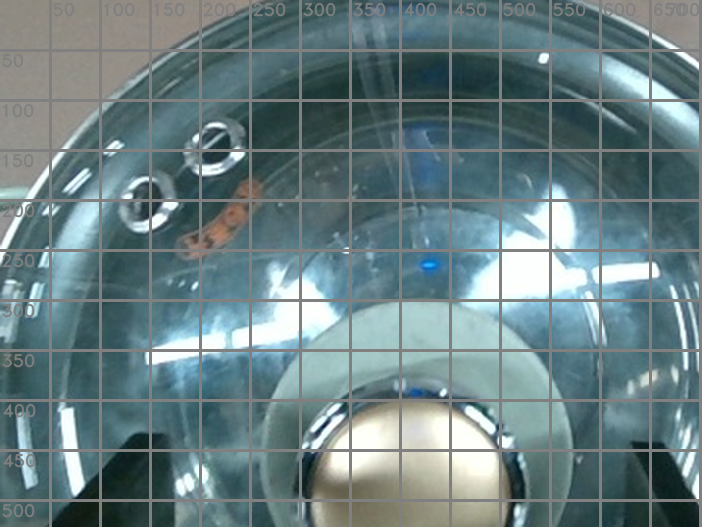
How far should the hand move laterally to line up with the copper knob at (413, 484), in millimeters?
right by 4mm
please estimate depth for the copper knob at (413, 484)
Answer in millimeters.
about 138mm
